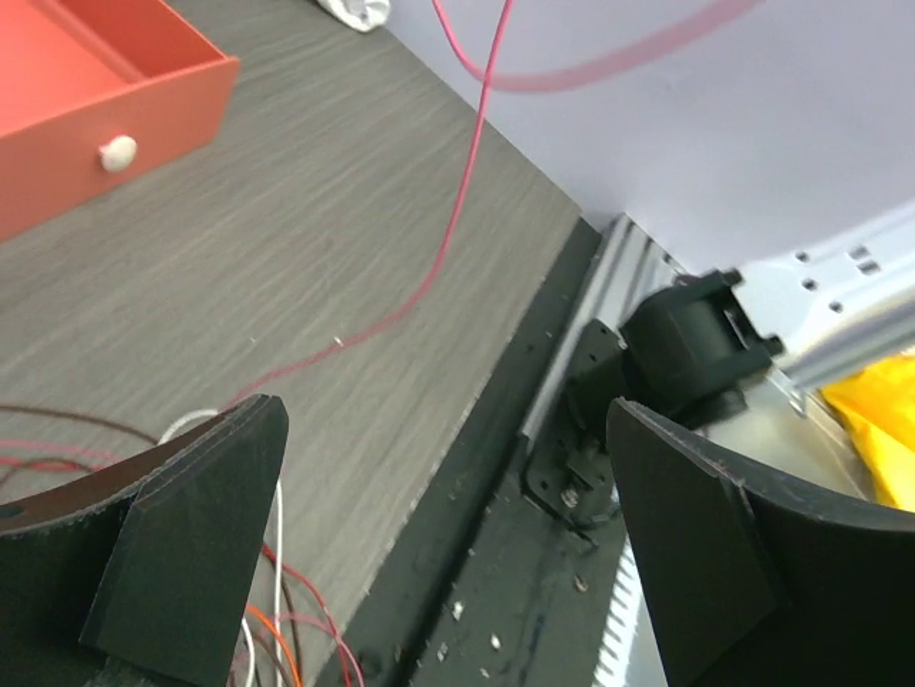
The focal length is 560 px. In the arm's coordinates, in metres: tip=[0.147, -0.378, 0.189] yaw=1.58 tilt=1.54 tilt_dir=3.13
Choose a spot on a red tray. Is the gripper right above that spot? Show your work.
Red tray: pixel (96, 72)
Spot straight below the gripper: (269, 573)
Error right in the picture ≈ -0.171 m
Error up in the picture ≈ 0.282 m
Picture right, in the arm's axes = (cos(yaw), sin(yaw)) = (cos(1.58), sin(1.58)) = (-0.009, 1.000)
Picture up, in the arm's axes = (-sin(yaw), cos(yaw)) = (-1.000, -0.009)
Move = error right × picture right + error up × picture up = -0.171 × (-0.009, 1.000) + 0.282 × (-1.000, -0.009) = (-0.280, -0.174) m
New position = tip + move = (0.147, -0.378) + (-0.280, -0.174) = (-0.133, -0.552) m
Distance to move = √((-0.280)² + (-0.174)²) = 0.330 m
Lined up (within 0.02 m)? 0.330 ≥ 0.02, so no
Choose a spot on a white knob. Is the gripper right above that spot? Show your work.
White knob: pixel (116, 156)
Spot straight below the gripper: (269, 573)
Error right in the picture ≈ -0.128 m
Error up in the picture ≈ 0.181 m
Picture right, in the arm's axes = (cos(yaw), sin(yaw)) = (cos(1.58), sin(1.58)) = (-0.009, 1.000)
Picture up, in the arm's axes = (-sin(yaw), cos(yaw)) = (-1.000, -0.009)
Move = error right × picture right + error up × picture up = -0.128 × (-0.009, 1.000) + 0.181 × (-1.000, -0.009) = (-0.180, -0.130) m
New position = tip + move = (0.147, -0.378) + (-0.180, -0.130) = (-0.033, -0.508) m
Distance to move = √((-0.180)² + (-0.130)²) = 0.222 m
Lined up (within 0.02 m)? 0.222 ≥ 0.02, so no
